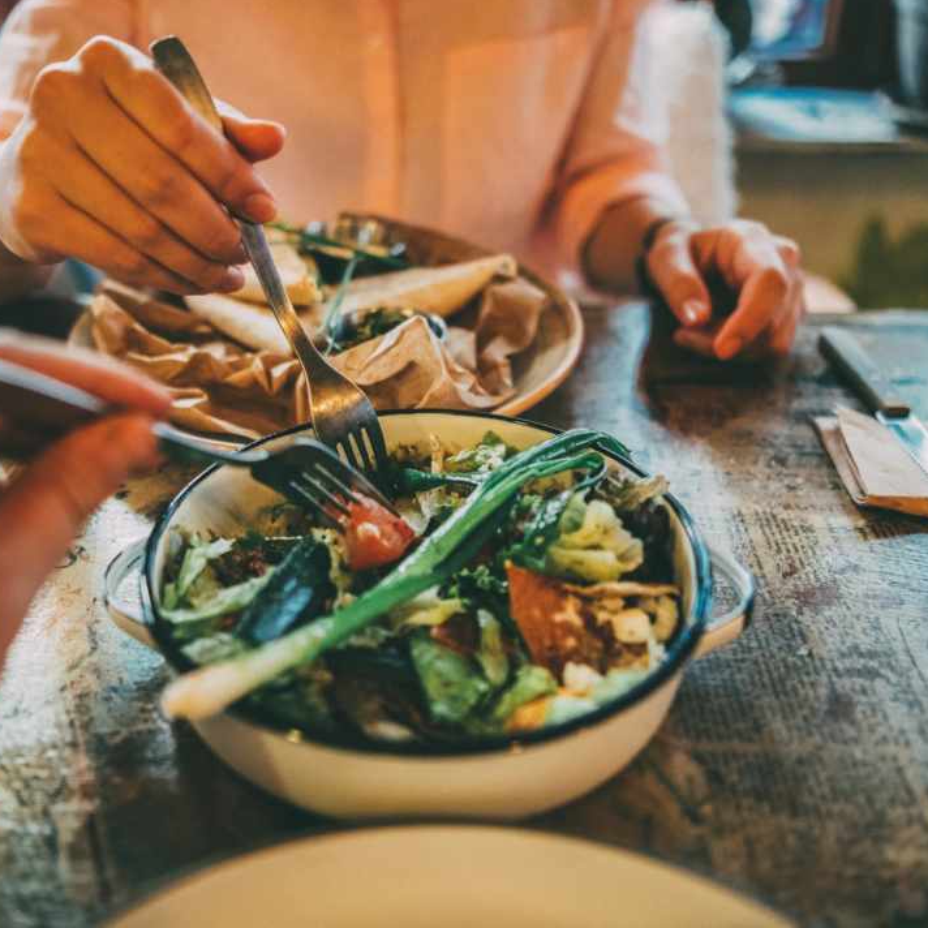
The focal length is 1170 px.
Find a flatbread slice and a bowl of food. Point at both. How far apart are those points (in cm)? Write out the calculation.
Flatbread slice: pixel (429, 286), depth ≈ 65.3 cm
Bowl of food: pixel (435, 622), depth ≈ 40.9 cm
Difference in the image plane ≈ 15.0 cm
Depth difference = 65.3 - 40.9 = 24.4 cm
Total distance = √(difference in the image plane² + depth difference²) = √(15.0² + 24.4²) = 28.6 cm
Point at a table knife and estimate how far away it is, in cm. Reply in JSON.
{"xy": [913, 430], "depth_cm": 56.9}
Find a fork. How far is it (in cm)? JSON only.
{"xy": [81, 407], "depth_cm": 33.1}
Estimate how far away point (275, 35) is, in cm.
84.2
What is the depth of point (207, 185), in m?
0.501
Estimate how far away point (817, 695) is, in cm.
42.8
